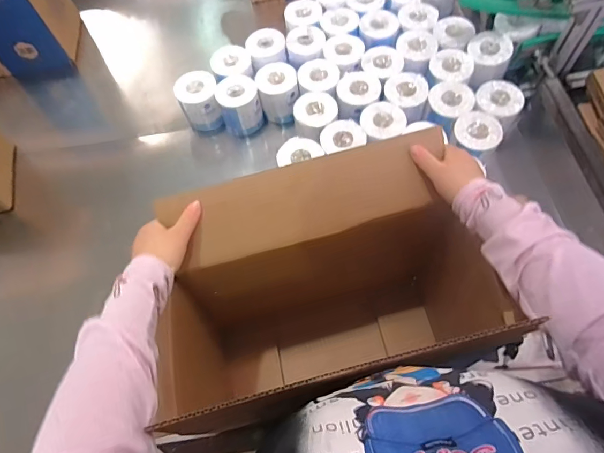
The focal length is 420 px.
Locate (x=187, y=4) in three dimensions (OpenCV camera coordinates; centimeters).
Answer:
(-43.5, -84.0, 159.4)

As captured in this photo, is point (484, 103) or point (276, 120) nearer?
point (484, 103)

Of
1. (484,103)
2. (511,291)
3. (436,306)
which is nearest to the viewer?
(511,291)

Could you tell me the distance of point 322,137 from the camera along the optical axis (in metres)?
0.928

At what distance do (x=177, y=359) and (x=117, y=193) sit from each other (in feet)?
2.105

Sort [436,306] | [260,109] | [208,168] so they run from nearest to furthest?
[436,306]
[260,109]
[208,168]

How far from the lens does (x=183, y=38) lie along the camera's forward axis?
5.622ft

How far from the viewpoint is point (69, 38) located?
4.056 feet

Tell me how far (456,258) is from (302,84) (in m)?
0.582

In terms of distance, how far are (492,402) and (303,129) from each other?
78.1 centimetres

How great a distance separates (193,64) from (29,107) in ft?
2.174

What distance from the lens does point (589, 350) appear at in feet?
1.304

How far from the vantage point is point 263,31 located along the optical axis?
3.511ft

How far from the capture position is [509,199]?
0.494 meters

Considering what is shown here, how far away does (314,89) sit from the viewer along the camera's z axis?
3.274 feet

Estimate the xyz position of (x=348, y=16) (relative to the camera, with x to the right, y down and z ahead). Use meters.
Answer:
(0.121, -0.549, 1.100)

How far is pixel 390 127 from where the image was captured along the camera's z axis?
3.026ft

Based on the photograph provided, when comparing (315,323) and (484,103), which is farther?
(484,103)

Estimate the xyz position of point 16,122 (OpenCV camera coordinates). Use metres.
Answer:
(-0.936, -0.342, 1.382)

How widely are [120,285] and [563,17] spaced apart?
1.114m

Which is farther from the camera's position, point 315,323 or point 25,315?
point 25,315

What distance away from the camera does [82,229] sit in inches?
47.91

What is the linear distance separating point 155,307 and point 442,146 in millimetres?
419
